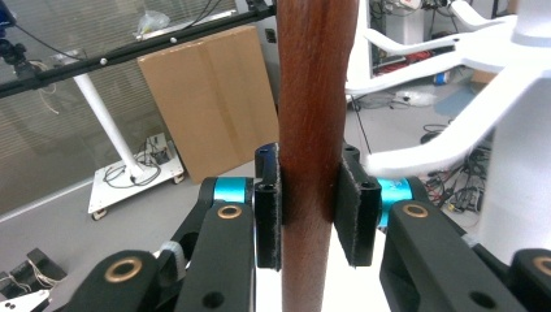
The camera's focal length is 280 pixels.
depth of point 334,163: 8.9 cm.
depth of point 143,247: 161.4 cm.
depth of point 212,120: 191.4 cm.
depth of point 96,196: 204.7 cm.
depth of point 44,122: 212.6 cm.
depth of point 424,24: 273.6 cm.
